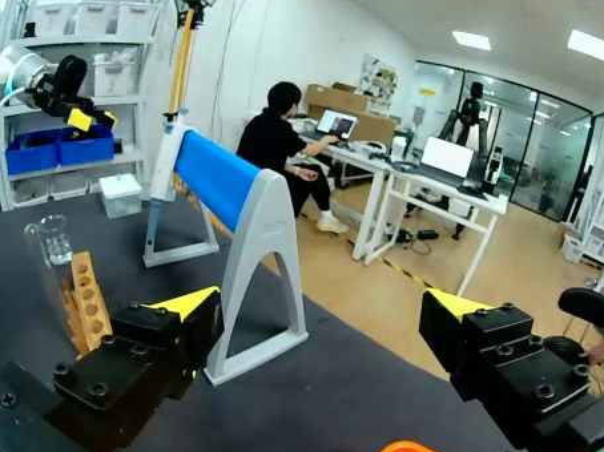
Seen from the camera, the spot at (293, 416) lies at a depth of 0.29 metres.
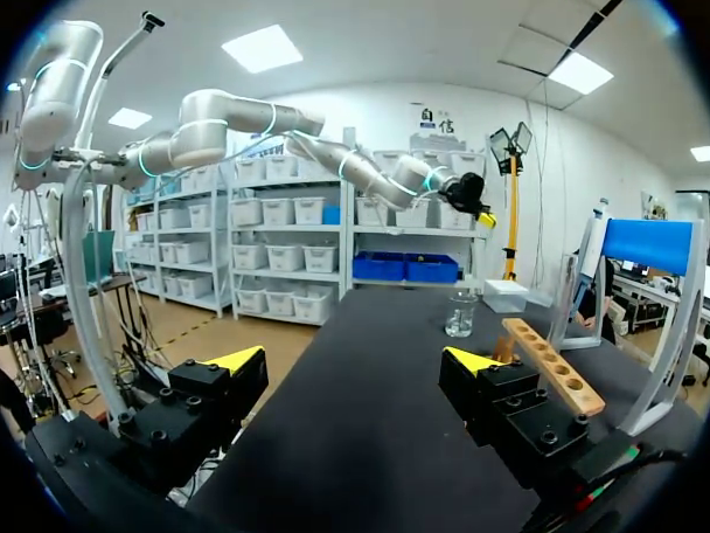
Seen from the camera, the spot at (376, 132) lies at a depth of 2.31 metres.
